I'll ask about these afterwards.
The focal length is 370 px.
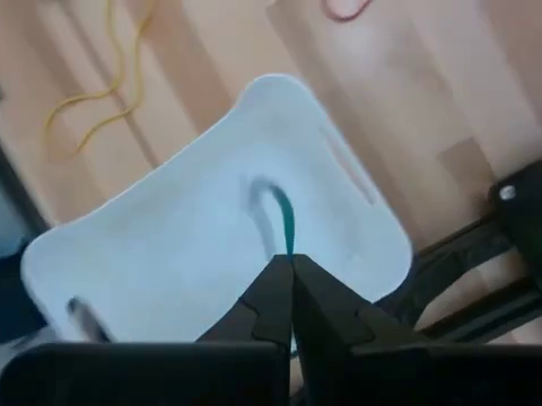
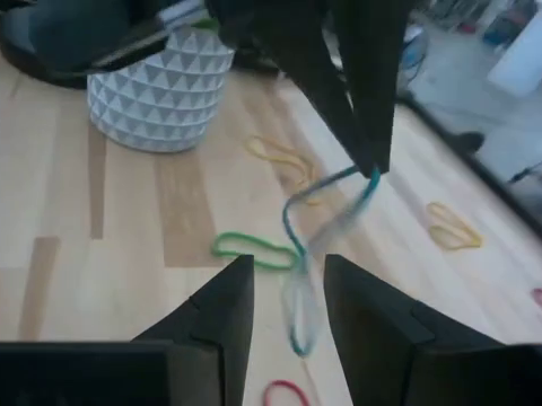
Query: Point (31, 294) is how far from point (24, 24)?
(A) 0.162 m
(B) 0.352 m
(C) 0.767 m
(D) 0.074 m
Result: B
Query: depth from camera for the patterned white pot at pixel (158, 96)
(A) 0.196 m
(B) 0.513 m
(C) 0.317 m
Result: C
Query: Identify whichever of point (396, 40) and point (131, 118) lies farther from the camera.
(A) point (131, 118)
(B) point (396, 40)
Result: A
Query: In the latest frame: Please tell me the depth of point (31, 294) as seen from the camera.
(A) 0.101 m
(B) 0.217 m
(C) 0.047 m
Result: B
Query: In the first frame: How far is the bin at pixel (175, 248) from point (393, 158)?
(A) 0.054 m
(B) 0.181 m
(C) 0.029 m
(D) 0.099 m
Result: B
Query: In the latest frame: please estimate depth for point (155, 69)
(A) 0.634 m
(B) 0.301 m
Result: B
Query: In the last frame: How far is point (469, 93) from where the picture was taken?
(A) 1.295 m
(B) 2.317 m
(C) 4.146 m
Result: C
